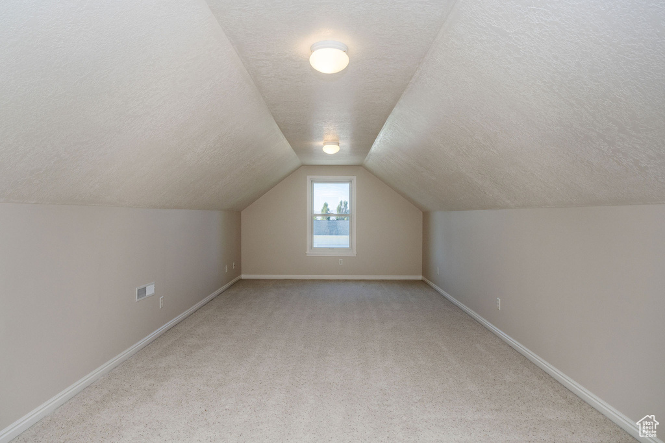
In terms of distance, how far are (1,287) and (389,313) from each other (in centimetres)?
380

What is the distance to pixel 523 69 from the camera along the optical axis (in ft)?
5.65

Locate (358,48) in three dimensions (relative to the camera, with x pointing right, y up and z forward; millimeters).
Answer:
(146, 964, 2133)

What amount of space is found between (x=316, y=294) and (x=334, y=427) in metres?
3.75

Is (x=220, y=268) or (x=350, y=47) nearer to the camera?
(x=350, y=47)

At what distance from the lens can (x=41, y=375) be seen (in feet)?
7.48

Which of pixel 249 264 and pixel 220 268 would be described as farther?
pixel 249 264

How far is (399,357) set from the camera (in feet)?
10.8

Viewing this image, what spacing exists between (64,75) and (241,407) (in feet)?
6.62

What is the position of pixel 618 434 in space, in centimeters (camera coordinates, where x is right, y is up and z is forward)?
(155, -116, 208)

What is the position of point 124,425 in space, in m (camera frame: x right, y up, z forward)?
(-1.18, -1.16, 2.17)

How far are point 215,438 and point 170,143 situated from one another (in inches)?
75.1

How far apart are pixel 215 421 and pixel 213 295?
11.6ft

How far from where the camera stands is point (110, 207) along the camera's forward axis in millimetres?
2994

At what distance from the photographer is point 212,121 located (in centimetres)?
283

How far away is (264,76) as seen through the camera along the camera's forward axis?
2.57 meters

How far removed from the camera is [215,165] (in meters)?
3.85

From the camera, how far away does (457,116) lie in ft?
8.47

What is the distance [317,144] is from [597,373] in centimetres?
383

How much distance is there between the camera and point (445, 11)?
5.59 feet

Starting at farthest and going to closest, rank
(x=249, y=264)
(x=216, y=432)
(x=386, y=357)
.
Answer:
(x=249, y=264), (x=386, y=357), (x=216, y=432)

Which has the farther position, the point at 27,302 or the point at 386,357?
the point at 386,357

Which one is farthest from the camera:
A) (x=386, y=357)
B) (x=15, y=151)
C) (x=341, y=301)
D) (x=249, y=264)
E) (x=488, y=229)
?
(x=249, y=264)
